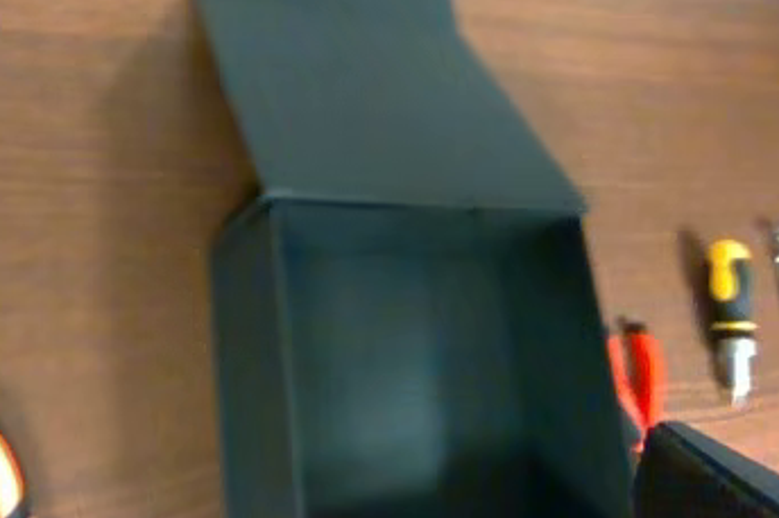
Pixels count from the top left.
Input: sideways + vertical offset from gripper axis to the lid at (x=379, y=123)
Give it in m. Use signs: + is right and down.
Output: +0.046, +0.066
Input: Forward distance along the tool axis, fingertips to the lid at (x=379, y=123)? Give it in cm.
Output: 31.2
